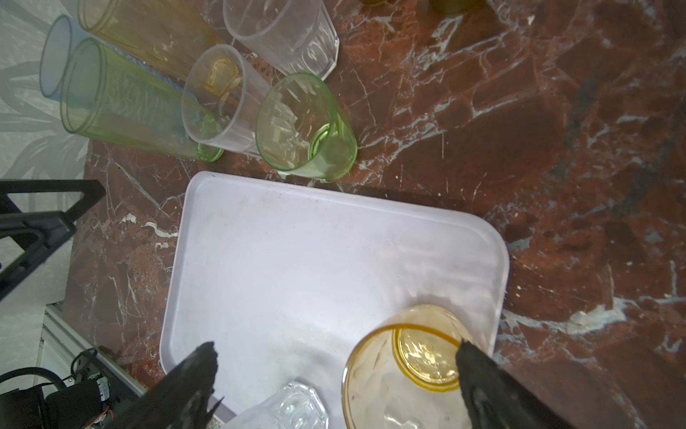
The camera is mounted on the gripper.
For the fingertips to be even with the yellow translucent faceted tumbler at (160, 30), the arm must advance 9.0 inches.
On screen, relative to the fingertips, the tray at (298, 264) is higher.
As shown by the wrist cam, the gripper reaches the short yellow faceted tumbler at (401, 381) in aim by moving down.
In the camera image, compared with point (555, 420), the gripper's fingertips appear higher.
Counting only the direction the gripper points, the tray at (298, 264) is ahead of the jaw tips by 6.0 inches.
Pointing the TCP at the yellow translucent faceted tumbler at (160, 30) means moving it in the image up.
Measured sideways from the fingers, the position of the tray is 1.6 inches to the left.
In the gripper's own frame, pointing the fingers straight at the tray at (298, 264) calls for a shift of 1.6 inches to the left and 3.0 inches down.
